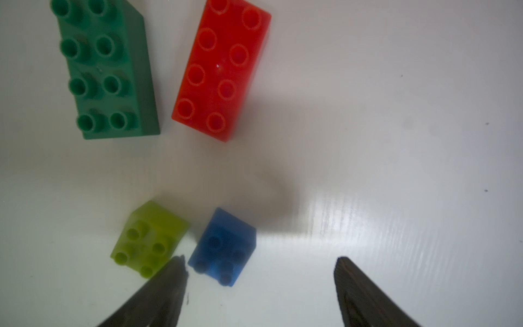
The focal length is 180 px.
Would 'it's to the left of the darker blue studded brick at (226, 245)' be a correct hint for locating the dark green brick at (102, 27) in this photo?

yes

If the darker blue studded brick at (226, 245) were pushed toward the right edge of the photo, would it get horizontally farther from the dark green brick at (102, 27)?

yes

